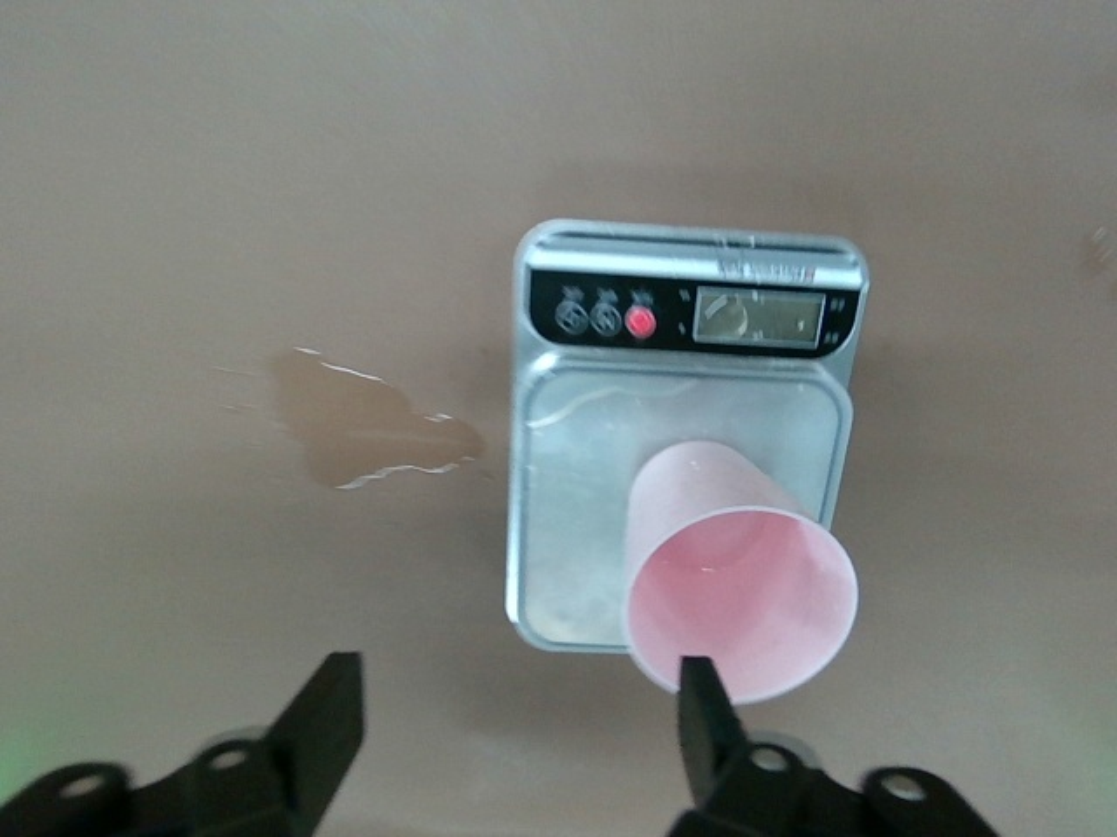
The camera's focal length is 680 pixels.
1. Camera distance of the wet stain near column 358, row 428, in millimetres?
About 324 mm from the camera.
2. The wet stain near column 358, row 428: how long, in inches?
About 3.4 in, I think.
